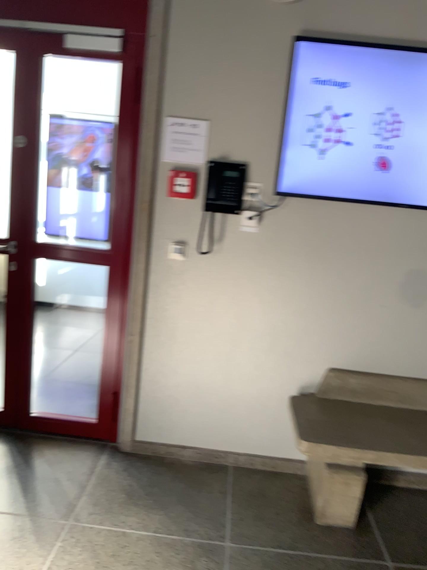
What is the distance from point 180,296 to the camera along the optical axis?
254cm

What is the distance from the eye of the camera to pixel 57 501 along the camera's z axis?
7.19 feet

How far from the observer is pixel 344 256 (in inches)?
96.3

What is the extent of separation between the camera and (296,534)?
7.00 feet

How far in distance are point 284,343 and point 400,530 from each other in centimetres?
102

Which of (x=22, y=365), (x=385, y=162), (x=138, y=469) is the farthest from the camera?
(x=22, y=365)

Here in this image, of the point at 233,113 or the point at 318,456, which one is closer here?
the point at 318,456

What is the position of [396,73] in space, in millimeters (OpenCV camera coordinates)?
(846, -977, 2230)

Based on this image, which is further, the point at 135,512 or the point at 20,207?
the point at 20,207

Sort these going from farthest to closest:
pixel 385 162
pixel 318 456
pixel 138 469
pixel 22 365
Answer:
1. pixel 22 365
2. pixel 138 469
3. pixel 385 162
4. pixel 318 456

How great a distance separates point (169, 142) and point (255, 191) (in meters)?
0.50

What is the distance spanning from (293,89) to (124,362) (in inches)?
64.5

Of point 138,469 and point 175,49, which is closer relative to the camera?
point 175,49

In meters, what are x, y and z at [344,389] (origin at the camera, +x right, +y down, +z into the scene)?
(0.68, 0.56, 2.50)

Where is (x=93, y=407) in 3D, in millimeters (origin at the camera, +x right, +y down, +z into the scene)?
(-780, 799, 3082)

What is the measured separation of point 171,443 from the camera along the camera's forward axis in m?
2.67

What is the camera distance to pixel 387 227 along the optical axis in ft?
7.91

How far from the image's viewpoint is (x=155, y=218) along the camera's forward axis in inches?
97.1

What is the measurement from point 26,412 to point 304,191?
1.98 meters

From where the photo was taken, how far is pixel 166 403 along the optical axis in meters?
2.64

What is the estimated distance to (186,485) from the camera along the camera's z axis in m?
2.41

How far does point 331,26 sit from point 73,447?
254 cm

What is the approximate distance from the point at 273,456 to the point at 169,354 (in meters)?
0.82
